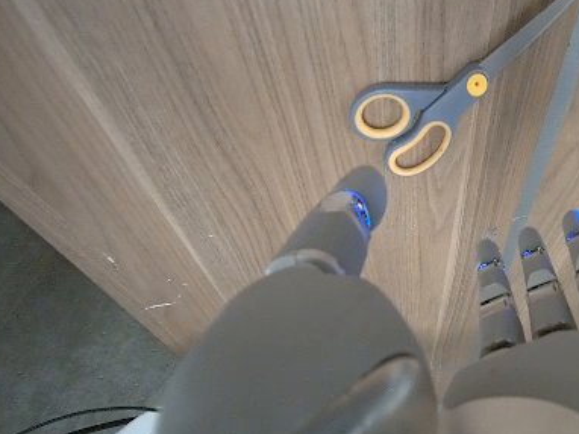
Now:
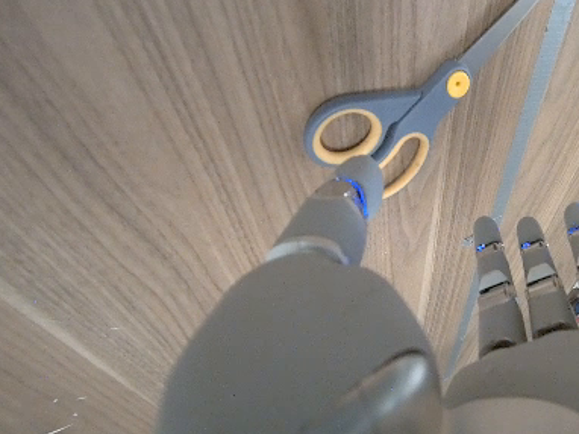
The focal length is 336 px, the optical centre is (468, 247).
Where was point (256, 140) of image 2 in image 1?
[316, 109]
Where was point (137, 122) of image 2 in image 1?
[239, 84]
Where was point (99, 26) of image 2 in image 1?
[224, 17]
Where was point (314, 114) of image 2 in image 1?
[359, 95]
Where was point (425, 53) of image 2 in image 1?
[452, 56]
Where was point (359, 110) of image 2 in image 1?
[393, 96]
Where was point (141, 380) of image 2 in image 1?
[222, 282]
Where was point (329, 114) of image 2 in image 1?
[368, 96]
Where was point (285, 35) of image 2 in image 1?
[342, 32]
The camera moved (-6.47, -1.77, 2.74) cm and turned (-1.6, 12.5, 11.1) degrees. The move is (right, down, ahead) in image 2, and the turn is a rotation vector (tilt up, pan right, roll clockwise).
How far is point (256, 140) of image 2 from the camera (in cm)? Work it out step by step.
Same point in image 1: (316, 109)
Lens distortion: small, but non-square pixels can throw off triangulation
Estimated depth: about 20.2 cm
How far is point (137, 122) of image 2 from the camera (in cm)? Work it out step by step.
Same point in image 1: (239, 84)
Lens distortion: small, but non-square pixels can throw off triangulation
Estimated depth: about 17.0 cm
